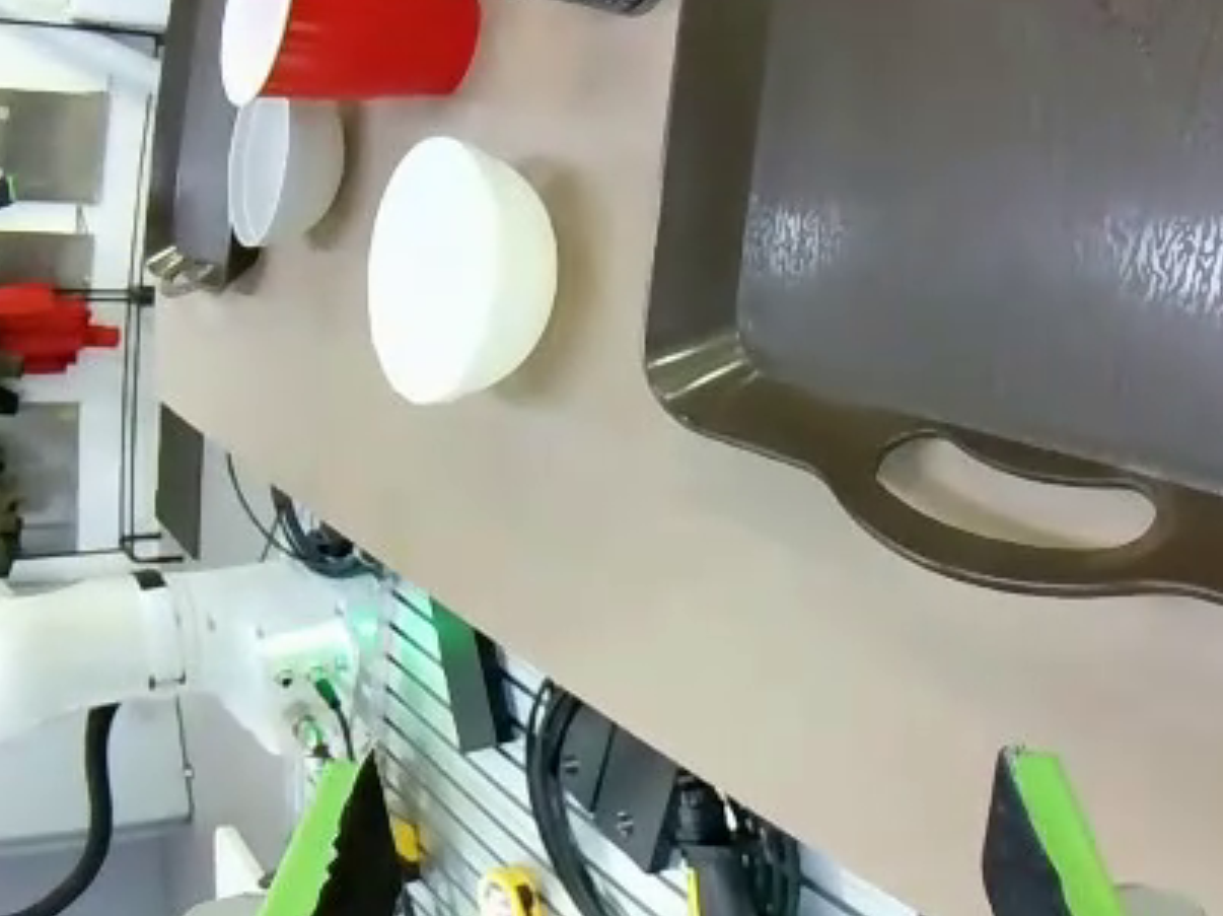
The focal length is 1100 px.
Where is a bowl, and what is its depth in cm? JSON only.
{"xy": [463, 235], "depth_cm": 43.8}
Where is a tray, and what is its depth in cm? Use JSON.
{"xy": [1148, 104], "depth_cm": 25.3}
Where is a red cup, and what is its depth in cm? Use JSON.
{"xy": [324, 28], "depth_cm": 45.1}
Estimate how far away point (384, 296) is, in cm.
47.8
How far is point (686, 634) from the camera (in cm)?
40.7
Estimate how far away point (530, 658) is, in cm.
48.9
